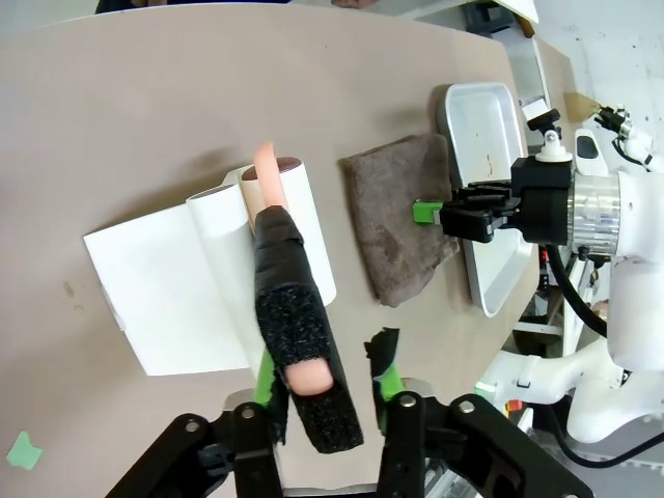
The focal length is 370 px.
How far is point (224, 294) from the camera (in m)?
0.194
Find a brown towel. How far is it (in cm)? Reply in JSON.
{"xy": [399, 173], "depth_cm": 38.5}
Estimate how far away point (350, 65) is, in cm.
35.1
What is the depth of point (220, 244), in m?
0.182
